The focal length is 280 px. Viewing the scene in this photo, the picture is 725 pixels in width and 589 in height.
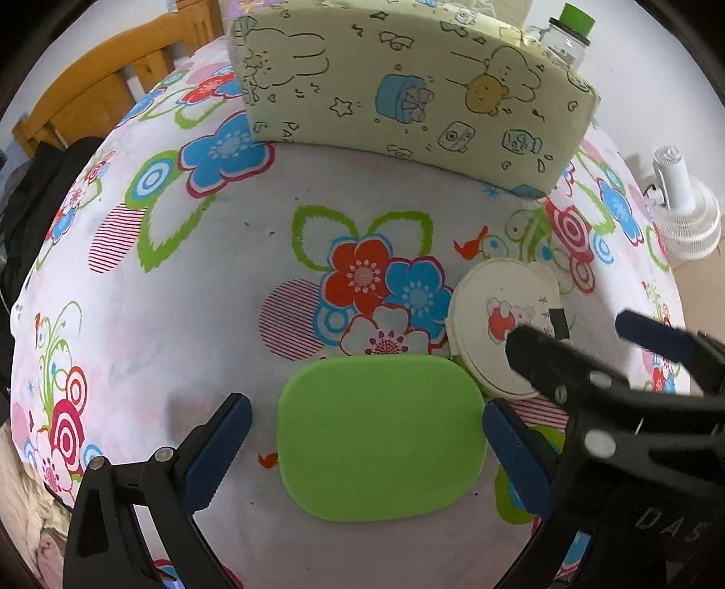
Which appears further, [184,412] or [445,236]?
[445,236]

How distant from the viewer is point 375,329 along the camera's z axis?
12.7cm

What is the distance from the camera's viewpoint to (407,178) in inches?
6.10

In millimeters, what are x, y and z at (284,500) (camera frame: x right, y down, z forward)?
(-36, 82, 101)

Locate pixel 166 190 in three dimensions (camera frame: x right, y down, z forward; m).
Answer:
(-0.138, -0.088, 0.142)

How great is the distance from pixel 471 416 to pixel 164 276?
0.174m

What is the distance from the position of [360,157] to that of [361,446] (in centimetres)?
16.3

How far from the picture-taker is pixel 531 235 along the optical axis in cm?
15.3

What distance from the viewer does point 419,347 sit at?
12.6 cm

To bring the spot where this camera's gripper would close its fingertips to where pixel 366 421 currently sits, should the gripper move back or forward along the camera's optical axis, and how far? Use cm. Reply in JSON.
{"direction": "back", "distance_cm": 2.3}

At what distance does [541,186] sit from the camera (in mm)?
140

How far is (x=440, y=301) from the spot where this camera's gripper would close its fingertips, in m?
0.056

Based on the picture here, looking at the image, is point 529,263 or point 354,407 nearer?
point 354,407

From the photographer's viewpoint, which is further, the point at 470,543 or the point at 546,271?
the point at 546,271

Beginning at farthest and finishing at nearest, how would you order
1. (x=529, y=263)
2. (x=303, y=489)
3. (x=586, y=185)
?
1. (x=586, y=185)
2. (x=529, y=263)
3. (x=303, y=489)

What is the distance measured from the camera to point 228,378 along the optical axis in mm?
114

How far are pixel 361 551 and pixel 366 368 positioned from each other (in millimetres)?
90

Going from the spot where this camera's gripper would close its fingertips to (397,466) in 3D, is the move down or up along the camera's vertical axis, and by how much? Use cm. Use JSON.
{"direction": "down", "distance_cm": 2.7}

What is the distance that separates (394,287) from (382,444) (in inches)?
2.83

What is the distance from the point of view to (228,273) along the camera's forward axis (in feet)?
0.422

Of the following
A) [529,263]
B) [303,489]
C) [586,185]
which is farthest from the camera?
[586,185]

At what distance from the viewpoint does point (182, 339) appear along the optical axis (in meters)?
0.117

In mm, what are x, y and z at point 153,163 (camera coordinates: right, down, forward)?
(-171, -123, 149)

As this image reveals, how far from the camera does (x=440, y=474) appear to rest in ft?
0.339

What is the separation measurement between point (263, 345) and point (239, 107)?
0.691 ft

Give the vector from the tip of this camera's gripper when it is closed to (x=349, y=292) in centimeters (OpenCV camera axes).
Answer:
(-0.7, -4.6, 0.1)

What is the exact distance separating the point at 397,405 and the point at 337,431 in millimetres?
27
